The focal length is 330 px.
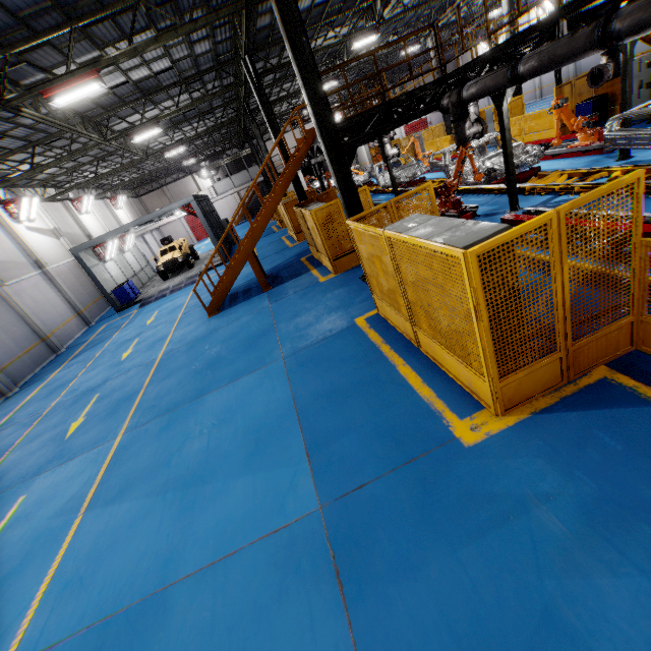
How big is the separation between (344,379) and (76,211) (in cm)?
3049

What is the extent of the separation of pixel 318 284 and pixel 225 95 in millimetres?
18236

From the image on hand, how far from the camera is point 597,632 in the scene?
2322mm

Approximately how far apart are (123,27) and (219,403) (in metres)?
12.3

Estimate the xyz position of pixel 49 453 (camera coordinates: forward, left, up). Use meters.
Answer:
(7.97, 6.76, -3.13)

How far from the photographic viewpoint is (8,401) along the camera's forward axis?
13.3 meters

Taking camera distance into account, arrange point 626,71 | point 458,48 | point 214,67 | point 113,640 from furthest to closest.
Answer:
point 458,48 → point 214,67 → point 626,71 → point 113,640

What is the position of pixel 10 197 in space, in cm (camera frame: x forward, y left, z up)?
(1959, 1895, 768)

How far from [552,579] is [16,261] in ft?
80.5

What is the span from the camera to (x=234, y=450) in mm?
5469

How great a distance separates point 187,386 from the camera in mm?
8219

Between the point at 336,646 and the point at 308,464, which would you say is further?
the point at 308,464

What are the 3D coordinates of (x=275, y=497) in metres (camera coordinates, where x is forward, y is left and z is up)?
(4.34, 0.67, -2.30)

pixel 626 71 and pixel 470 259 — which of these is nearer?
pixel 470 259

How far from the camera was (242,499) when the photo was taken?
14.8 feet

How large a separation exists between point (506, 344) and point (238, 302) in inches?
421

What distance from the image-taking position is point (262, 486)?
458cm

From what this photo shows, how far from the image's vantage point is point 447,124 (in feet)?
87.7

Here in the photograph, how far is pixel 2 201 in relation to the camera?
18.7 metres

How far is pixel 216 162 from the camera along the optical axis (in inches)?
1332

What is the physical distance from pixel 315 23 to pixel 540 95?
3072cm

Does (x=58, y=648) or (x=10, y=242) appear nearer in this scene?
(x=58, y=648)

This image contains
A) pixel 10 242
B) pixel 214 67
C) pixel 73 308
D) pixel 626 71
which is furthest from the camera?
pixel 73 308
